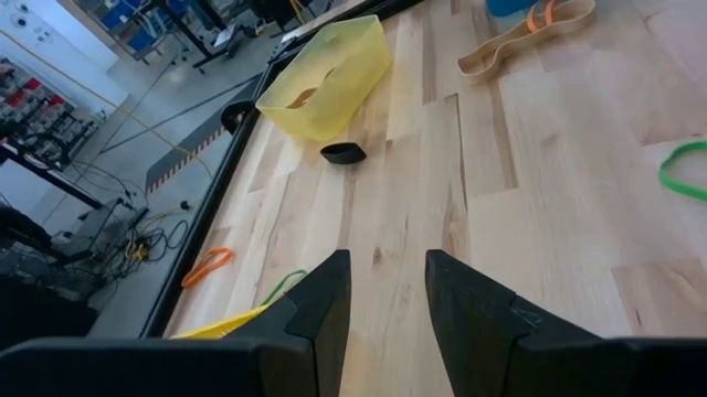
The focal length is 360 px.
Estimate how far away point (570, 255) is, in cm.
24.3
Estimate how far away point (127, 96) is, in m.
5.105
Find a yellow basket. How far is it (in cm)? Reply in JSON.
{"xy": [313, 98], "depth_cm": 45.0}
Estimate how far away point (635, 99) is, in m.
0.287
